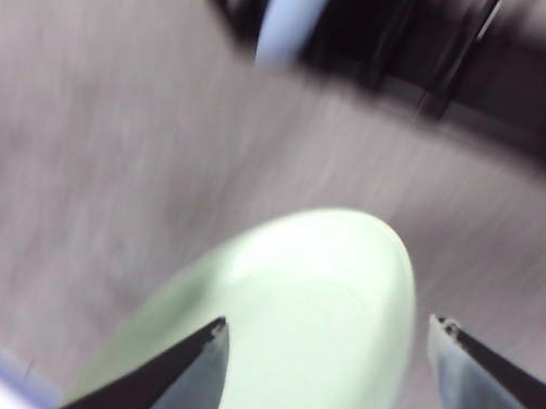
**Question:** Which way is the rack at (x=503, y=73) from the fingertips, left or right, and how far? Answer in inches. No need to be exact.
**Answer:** 6 inches right.

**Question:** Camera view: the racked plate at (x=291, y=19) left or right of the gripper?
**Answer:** Left.

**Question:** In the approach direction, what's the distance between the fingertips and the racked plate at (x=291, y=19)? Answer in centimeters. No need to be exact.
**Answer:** 26 centimeters.

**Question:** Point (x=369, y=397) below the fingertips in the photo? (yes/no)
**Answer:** Yes.

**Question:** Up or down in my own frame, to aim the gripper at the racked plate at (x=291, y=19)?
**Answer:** Up.

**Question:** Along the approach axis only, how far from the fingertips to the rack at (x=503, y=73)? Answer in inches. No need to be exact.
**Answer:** 14 inches.

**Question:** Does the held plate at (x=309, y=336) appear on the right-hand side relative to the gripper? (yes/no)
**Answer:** No.

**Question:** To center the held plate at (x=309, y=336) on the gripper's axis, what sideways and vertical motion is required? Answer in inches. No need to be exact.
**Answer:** 1 inch left, 3 inches down.

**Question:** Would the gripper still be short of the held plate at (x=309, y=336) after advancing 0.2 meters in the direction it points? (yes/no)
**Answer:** No.

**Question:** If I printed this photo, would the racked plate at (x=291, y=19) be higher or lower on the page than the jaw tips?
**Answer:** In the photo, the racked plate at (x=291, y=19) appears higher than the jaw tips.

